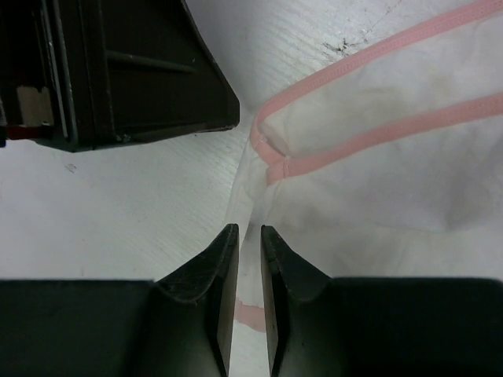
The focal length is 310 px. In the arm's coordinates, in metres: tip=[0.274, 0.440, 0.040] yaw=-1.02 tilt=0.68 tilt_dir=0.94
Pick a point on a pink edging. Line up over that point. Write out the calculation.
Pink edging: pixel (291, 96)
Where the gripper would land: (260, 207)
Gap right in the picture ≈ 0.015 m
Gap up in the picture ≈ 0.061 m
Picture right, in the arm's axes = (cos(yaw), sin(yaw)) = (cos(-1.02), sin(-1.02)) = (0.523, -0.852)
Picture up, in the arm's axes = (-sin(yaw), cos(yaw)) = (0.852, 0.523)
Move = gap right × picture right + gap up × picture up = 0.015 × (0.523, -0.852) + 0.061 × (0.852, 0.523) = (0.060, 0.019) m
Goal = tip + move = (0.274, 0.440) + (0.060, 0.019) = (0.334, 0.459) m
Length of the move = √(0.060² + 0.019²) = 0.063 m
Already lined up (within 0.02 m)? 0.063 ≥ 0.02, so no
